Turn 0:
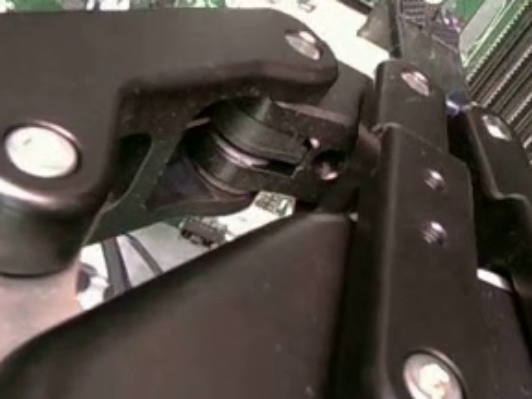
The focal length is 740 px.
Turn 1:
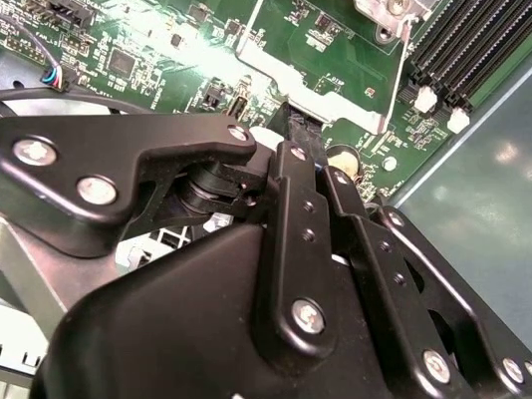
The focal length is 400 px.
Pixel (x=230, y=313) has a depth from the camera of 70 mm.
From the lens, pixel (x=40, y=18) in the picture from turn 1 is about 180 mm away.
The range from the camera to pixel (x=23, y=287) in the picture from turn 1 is 73 mm.
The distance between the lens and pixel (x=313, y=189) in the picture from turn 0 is 124 mm.
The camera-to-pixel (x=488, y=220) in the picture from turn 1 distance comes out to 199 mm.
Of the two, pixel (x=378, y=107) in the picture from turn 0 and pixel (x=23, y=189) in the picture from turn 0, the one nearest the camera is pixel (x=23, y=189) in the picture from turn 0.
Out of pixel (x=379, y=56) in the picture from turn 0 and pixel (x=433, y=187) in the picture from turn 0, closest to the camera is pixel (x=433, y=187) in the picture from turn 0.
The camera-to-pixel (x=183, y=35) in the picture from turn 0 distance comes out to 106 mm.
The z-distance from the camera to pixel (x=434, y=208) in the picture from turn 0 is 94 mm.
